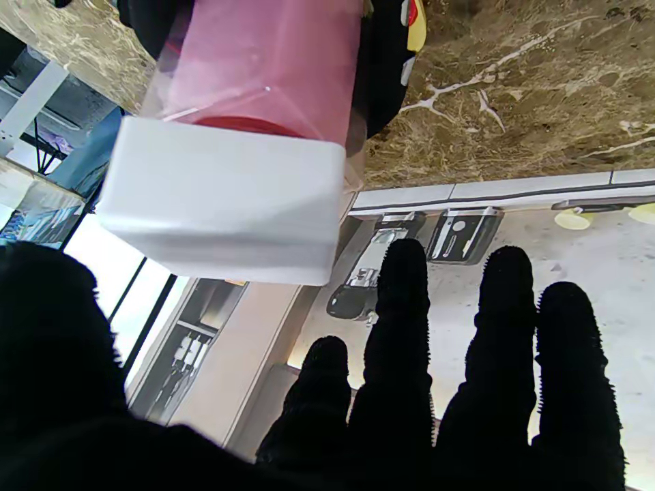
Of the surface at (289, 335) and the surface at (556, 210), nearest the camera position is the surface at (556, 210).
The surface at (602, 302) is at a depth of 35.8 centimeters.
Seen from the camera, the surface at (574, 157) lies at a depth of 43.5 centimeters.
In camera coordinates, the surface at (214, 372) has a depth of 77.8 centimeters.
The surface at (564, 131) sits 40.4 centimeters from the camera.
The straight-line distance between the surface at (214, 372) and the surface at (556, 210) is 68.5 centimeters.
